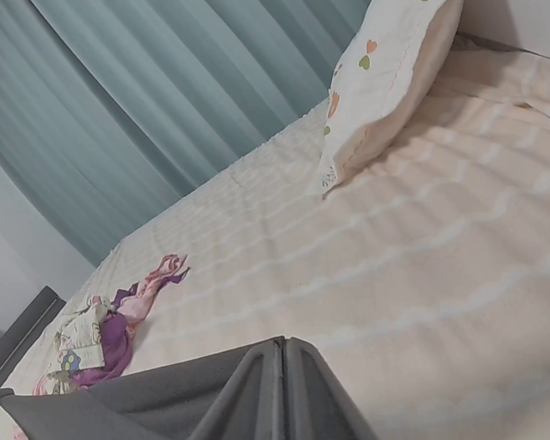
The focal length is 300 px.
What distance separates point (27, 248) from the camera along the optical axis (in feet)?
7.819

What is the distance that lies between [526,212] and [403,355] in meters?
0.153

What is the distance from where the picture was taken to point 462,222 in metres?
0.253

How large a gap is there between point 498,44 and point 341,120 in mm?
297

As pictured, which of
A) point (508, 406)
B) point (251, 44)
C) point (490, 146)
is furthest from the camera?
point (251, 44)

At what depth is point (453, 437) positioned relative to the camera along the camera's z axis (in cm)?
14.1

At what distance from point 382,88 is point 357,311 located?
28.8 centimetres

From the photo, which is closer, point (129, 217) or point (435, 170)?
point (435, 170)

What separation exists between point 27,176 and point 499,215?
3100mm

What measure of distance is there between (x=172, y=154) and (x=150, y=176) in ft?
0.822

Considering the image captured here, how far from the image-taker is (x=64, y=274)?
2574mm

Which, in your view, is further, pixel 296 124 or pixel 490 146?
pixel 296 124

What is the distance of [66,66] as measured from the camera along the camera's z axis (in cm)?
150.7

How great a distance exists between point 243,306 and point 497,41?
55.8 cm

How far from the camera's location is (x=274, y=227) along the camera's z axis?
1.681 ft

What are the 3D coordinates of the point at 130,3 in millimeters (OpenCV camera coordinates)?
(-754, -1102, 1233)

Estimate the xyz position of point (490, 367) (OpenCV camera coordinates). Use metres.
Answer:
(0.133, 0.094, 0.156)

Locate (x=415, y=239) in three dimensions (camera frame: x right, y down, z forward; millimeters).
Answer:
(137, 21, 280)

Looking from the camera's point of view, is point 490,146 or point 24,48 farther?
point 24,48

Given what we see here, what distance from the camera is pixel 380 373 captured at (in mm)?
205

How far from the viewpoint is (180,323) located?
0.472 metres

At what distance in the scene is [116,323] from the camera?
0.516 m

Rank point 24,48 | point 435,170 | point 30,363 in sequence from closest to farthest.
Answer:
point 435,170 < point 30,363 < point 24,48
